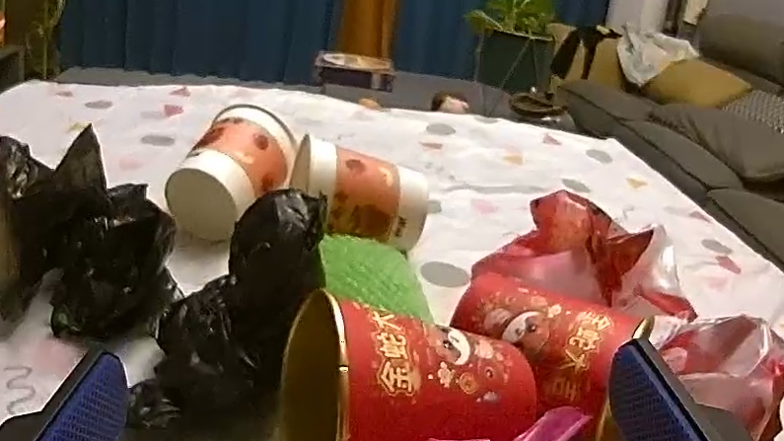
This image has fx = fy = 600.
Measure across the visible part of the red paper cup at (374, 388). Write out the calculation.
True size ≈ 9.7 cm
Edges: (281, 412), (518, 352)
Size in pixels = √((518 - 281)² + (412 - 352)²) = 244 px
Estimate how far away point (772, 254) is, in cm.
129.8
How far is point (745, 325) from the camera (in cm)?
23.3
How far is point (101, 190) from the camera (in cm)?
31.1
